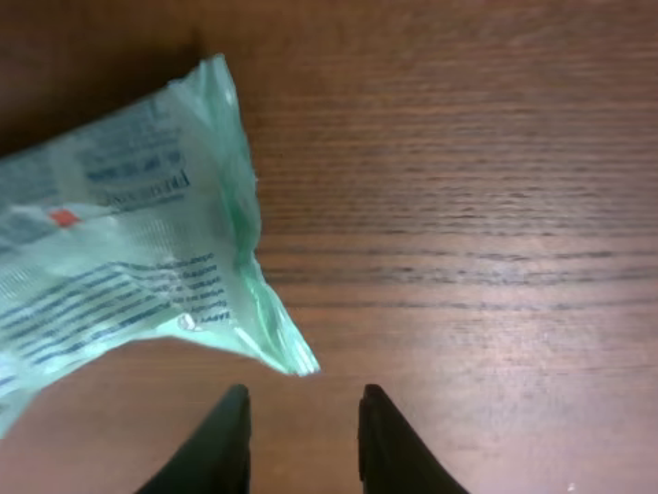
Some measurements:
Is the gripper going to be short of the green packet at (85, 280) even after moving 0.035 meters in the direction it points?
No.
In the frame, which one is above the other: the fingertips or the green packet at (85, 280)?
The green packet at (85, 280).
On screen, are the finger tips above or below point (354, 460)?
Above.
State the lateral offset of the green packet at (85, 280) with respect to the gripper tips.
Left by 5.2 centimeters.
